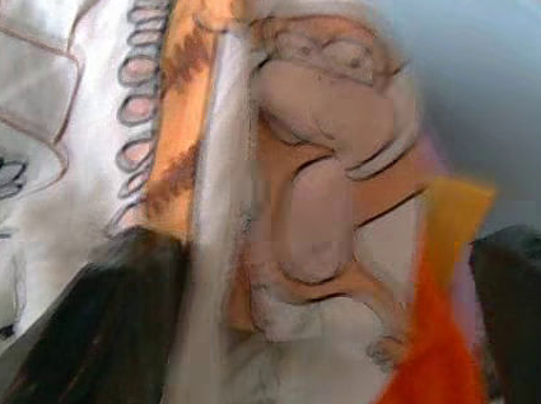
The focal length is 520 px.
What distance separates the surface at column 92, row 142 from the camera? Around 12.0 centimeters
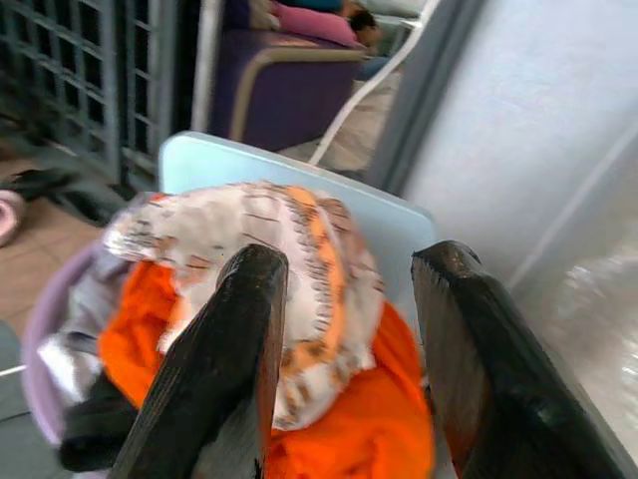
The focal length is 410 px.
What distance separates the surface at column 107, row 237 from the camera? Around 32.7 centimeters
